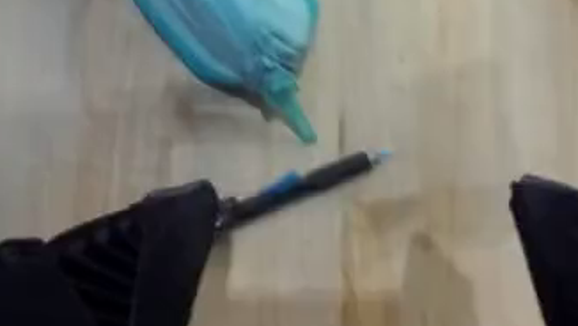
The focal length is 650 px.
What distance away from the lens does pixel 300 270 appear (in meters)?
0.348

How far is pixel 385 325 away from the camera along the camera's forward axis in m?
0.350

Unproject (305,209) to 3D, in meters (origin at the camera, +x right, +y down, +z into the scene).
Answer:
(0.010, 0.025, 0.351)

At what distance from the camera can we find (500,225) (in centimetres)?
36.4

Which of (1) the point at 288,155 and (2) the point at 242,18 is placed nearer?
(2) the point at 242,18

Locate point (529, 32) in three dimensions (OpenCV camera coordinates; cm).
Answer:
(14.5, -7.9, 37.8)

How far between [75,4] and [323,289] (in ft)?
0.648

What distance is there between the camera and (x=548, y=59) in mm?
378

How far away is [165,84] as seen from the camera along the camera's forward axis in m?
0.349

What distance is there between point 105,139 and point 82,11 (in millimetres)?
68

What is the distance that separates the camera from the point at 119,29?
1.146 ft

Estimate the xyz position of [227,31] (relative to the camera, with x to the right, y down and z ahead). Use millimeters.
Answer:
(-26, -57, 281)

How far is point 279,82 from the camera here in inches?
12.06

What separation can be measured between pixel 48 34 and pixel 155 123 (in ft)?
0.227

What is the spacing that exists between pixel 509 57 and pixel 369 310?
0.170m

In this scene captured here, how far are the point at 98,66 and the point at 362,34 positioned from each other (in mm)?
142

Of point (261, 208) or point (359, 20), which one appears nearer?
point (261, 208)

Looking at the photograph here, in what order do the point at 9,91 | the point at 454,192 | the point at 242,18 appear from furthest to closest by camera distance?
the point at 454,192
the point at 9,91
the point at 242,18

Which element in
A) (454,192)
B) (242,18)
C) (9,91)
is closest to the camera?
(242,18)

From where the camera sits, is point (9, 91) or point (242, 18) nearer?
point (242, 18)

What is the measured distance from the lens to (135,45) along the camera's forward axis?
13.76 inches

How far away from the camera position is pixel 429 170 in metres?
0.362

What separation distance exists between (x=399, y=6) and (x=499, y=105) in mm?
82
